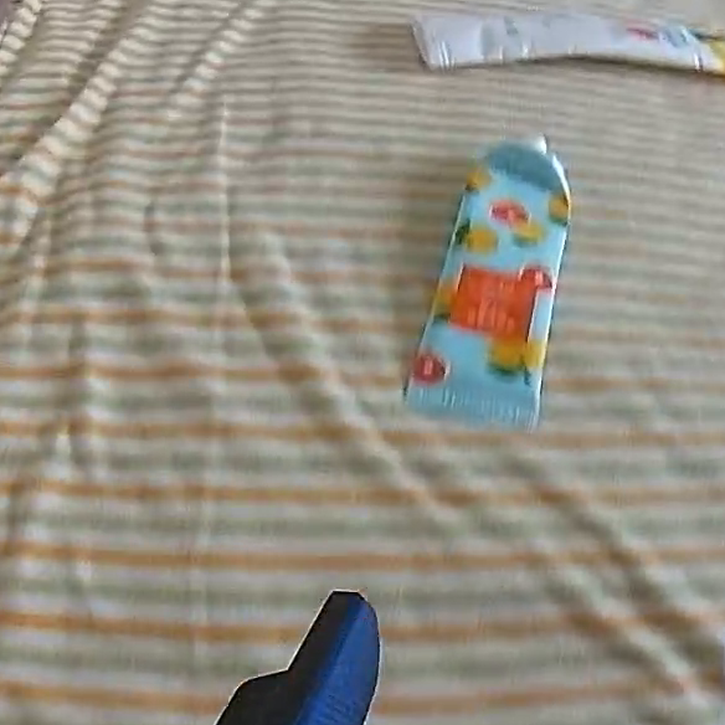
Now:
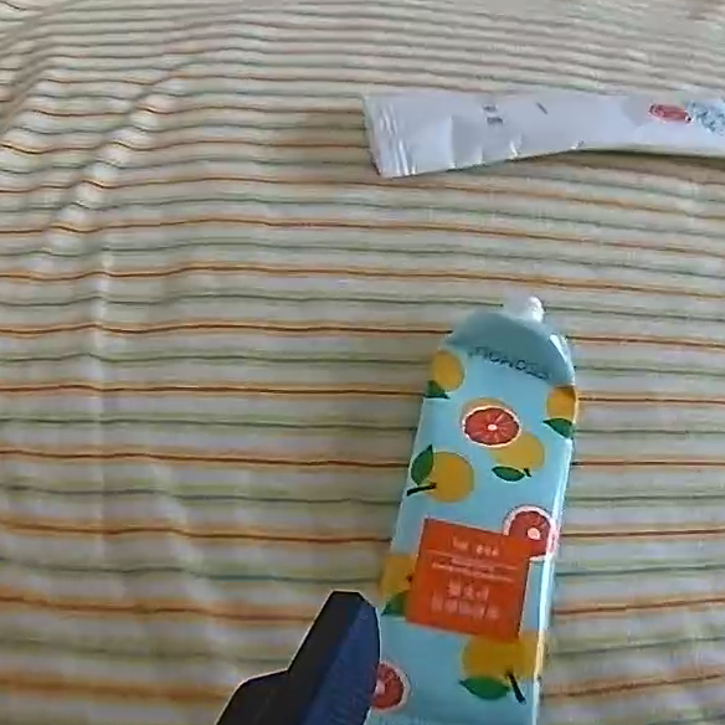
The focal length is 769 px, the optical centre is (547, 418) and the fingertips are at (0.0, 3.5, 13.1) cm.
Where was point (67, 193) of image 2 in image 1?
[187, 69]
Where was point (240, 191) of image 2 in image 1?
[321, 74]
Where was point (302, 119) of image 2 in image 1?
[366, 29]
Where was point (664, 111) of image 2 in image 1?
[639, 32]
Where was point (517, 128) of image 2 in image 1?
[527, 37]
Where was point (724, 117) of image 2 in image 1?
[685, 38]
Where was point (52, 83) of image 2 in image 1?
out of view
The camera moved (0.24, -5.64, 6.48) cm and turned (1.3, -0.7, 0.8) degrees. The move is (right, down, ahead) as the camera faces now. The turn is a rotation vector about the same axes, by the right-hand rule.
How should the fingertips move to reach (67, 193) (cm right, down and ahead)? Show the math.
Match in image 1: (187, 69)
Lens distortion: too large to triangulate
Depth by eye ~ 17.2 cm
Right of the camera ~ -13.0 cm
Down from the camera ~ -6.1 cm
From the fingertips = (right, down, depth) - fingertips = (-13.0, -6.1, 17.2) - (0.0, 3.5, 13.1) = (-13.0, -9.6, 4.1) cm
Would the fingertips close on that exact spot? no
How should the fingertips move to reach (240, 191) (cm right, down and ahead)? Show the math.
Match in image 1: (321, 74)
Lens distortion: too large to triangulate
Depth by eye ~ 18.4 cm
Right of the camera ~ -8.1 cm
Down from the camera ~ -6.0 cm
From the fingertips = (right, down, depth) - fingertips = (-8.1, -6.0, 18.4) - (0.0, 3.5, 13.1) = (-8.1, -9.5, 5.3) cm
Would the fingertips close on that exact spot? no
